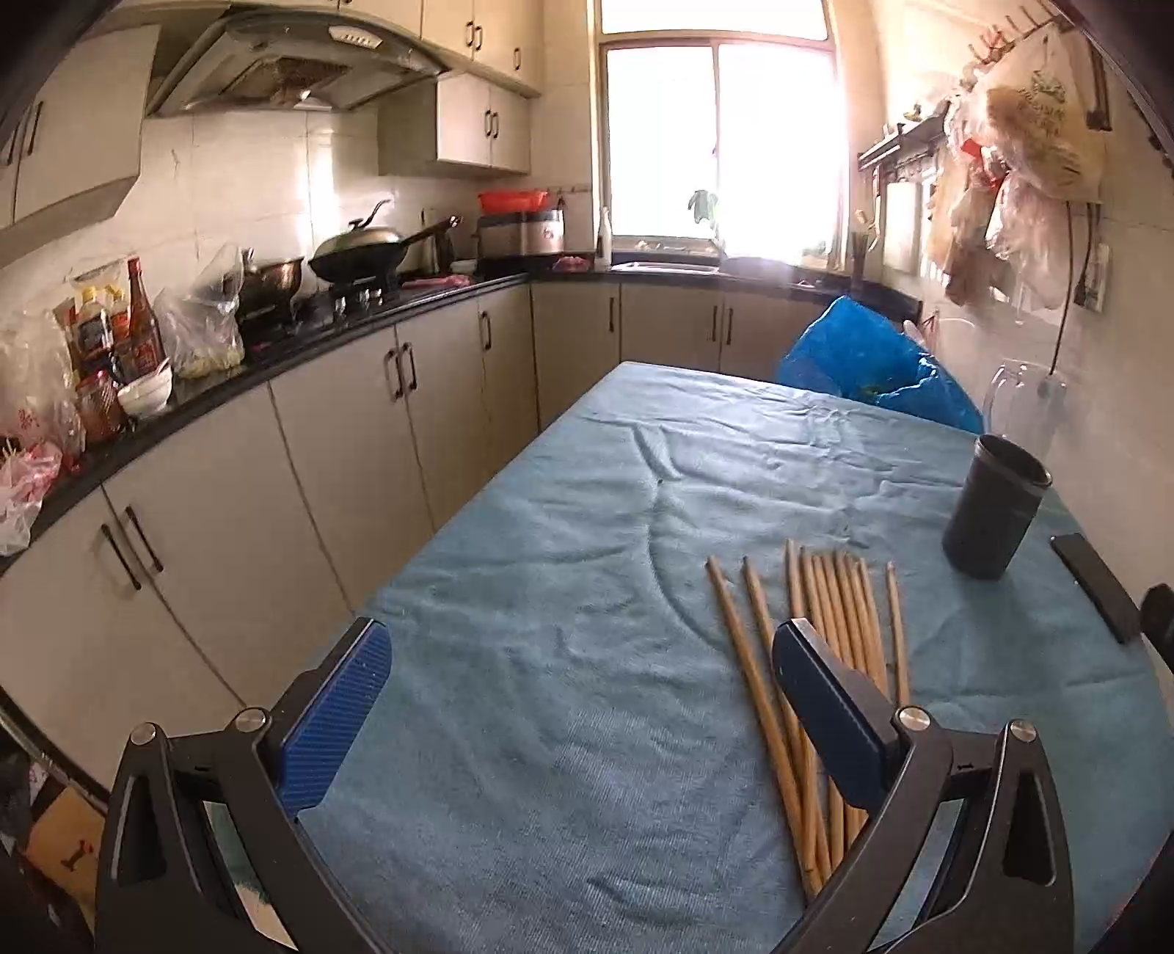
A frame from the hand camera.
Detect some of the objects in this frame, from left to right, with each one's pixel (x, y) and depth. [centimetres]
- metal cooking pot: [365, 252]; 102.8 cm
- wooden chopstick: [767, 715]; 19.7 cm
- blue plastic bag: [852, 351]; 76.2 cm

